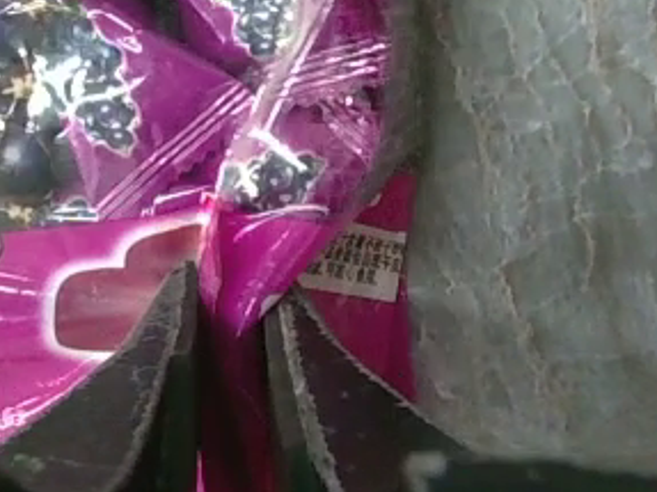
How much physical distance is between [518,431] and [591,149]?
5.4cm

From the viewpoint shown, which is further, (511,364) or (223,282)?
(511,364)

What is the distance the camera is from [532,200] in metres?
0.161

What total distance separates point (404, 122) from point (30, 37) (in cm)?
6.1

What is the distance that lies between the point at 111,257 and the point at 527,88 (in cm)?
7.7

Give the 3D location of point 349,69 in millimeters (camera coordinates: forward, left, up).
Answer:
(126, -3, 25)

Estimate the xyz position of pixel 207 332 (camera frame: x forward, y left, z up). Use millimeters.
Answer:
(132, 18, -13)

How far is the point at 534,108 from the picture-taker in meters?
0.157

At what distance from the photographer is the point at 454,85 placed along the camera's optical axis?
0.526 ft

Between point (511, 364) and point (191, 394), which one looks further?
point (511, 364)

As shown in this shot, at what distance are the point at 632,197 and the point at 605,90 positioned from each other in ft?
0.062

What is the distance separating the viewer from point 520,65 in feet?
0.513

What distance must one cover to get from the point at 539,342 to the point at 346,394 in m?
0.078

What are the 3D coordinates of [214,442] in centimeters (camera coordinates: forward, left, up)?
(13.5, 1.7, -2.9)

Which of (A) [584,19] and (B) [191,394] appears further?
(A) [584,19]

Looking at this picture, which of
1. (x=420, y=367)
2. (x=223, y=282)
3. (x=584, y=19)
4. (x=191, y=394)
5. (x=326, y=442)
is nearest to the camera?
(x=326, y=442)

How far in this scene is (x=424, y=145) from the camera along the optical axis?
164mm

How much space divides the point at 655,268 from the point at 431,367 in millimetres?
44

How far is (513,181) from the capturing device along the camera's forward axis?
16.1cm

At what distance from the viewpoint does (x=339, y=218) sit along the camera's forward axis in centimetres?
13.1

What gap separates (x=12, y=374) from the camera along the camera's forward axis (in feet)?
0.498

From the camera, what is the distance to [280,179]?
12.7 centimetres

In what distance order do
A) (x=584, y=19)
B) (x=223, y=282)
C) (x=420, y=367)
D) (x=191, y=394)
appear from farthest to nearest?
(x=420, y=367), (x=584, y=19), (x=223, y=282), (x=191, y=394)
